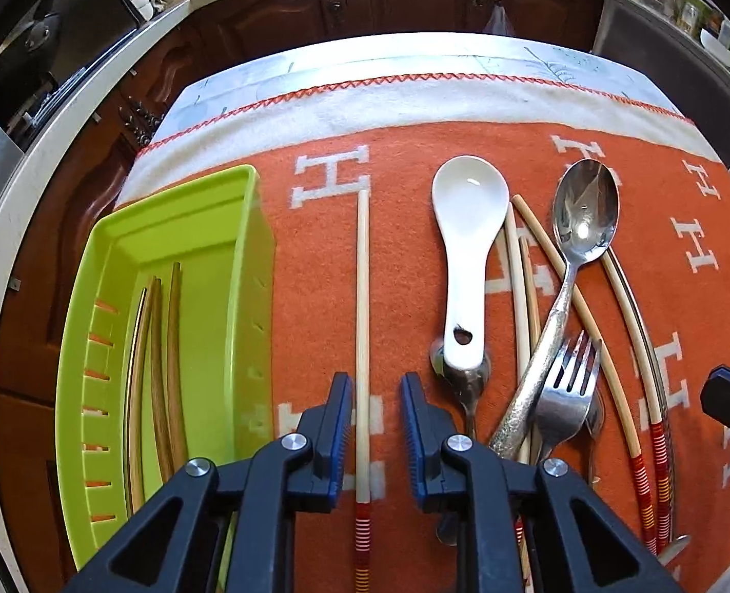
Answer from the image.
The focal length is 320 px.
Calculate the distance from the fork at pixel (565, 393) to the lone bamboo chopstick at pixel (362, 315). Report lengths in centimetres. Around 9.1 centimetres.
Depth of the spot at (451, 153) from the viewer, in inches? Approximately 6.8 inches.
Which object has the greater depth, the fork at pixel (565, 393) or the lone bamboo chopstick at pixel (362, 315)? The lone bamboo chopstick is farther.
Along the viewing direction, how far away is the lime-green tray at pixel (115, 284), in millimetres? About 147 millimetres from the camera.
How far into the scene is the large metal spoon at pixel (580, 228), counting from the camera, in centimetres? The depth is 13.1 centimetres.
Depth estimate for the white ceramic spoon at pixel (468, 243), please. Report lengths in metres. About 0.135 metres.
